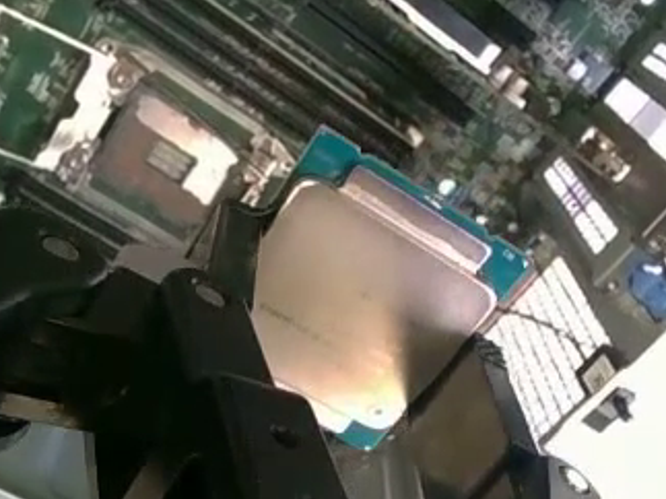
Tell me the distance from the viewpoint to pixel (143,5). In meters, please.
Around 0.354 meters.
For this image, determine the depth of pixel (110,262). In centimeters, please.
Around 11.6 centimeters.
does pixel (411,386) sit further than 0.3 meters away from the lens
No.
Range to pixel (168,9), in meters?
Around 0.354 meters.
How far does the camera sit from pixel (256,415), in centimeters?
Around 8.5 centimeters.
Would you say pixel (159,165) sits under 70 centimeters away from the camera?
Yes.
